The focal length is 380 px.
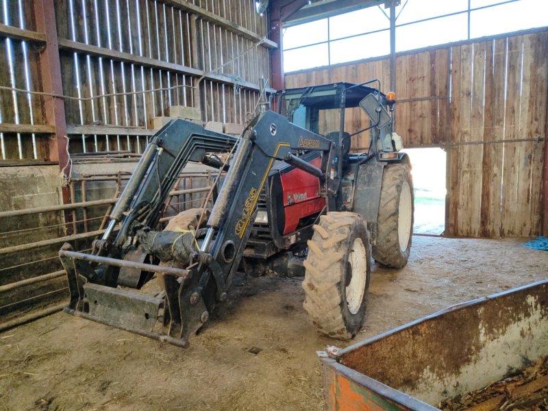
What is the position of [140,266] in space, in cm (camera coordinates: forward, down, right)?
(255, 41, -90)

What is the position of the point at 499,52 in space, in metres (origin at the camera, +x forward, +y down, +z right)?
(7.27, -2.92, 4.31)

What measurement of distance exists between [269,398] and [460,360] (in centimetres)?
124

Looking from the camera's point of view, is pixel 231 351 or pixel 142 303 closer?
pixel 142 303

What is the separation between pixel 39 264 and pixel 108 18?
381 centimetres

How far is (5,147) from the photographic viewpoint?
15.3ft

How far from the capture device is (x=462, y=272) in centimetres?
530

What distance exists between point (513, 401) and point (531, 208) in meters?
6.18

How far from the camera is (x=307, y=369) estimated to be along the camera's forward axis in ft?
9.36

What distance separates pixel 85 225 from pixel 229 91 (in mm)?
4570

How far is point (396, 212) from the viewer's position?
4.70 meters

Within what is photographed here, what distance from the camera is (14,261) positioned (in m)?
4.36

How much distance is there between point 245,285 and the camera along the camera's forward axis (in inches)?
191

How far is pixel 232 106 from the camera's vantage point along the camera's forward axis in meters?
8.36

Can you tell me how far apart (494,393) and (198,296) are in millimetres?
1991

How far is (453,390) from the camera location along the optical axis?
2.33m

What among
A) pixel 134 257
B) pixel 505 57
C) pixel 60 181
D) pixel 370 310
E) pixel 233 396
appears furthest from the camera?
pixel 505 57

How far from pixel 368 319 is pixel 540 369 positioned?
1.47m

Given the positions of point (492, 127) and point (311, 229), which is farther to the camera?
point (492, 127)

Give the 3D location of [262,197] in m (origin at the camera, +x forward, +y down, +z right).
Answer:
(3.84, -0.08, -0.12)

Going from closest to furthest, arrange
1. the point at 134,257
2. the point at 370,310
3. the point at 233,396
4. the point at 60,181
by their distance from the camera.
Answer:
the point at 233,396 → the point at 134,257 → the point at 370,310 → the point at 60,181

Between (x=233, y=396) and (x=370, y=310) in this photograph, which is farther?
(x=370, y=310)

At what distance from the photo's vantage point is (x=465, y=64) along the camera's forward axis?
757 centimetres
